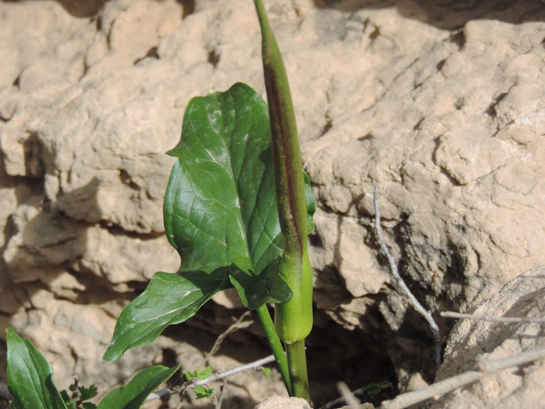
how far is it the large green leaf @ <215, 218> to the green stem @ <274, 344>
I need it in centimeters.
7.8

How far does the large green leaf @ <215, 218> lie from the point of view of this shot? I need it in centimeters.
43.7

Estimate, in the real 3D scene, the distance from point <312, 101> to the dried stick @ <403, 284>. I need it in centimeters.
16.0

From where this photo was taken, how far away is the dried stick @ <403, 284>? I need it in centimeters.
44.6

